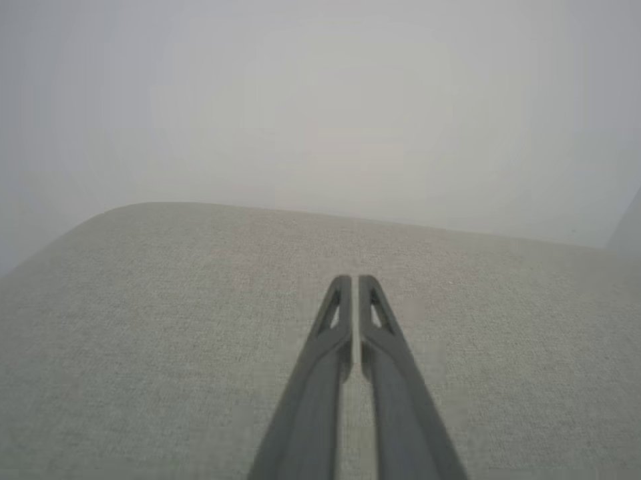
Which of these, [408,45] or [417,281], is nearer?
[417,281]

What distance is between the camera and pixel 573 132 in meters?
0.584

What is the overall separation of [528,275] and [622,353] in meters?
0.120

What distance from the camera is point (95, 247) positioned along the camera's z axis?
39.6 cm

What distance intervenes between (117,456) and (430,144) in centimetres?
62.3

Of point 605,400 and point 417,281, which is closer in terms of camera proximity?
point 605,400

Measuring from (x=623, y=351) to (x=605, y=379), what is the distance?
52mm

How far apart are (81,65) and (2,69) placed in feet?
0.493

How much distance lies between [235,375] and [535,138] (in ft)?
2.208

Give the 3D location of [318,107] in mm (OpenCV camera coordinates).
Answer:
(-2, -247, 606)

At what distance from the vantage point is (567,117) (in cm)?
57.1

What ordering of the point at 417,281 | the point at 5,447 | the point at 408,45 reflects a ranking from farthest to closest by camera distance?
the point at 408,45
the point at 417,281
the point at 5,447

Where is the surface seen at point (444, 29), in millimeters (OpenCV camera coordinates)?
(209, -359, 519)

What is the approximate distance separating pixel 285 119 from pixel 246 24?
0.535 feet

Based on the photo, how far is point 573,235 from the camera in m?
0.697

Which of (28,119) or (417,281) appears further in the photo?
(28,119)

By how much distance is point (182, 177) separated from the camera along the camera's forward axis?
0.699 meters

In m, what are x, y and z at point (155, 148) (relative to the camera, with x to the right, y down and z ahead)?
(-0.320, -0.181, 0.673)

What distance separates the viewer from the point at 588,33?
19.58 inches

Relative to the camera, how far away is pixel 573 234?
0.695 meters

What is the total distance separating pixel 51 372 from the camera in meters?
0.241

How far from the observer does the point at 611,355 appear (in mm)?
259

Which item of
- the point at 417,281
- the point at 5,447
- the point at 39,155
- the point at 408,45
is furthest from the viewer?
the point at 39,155
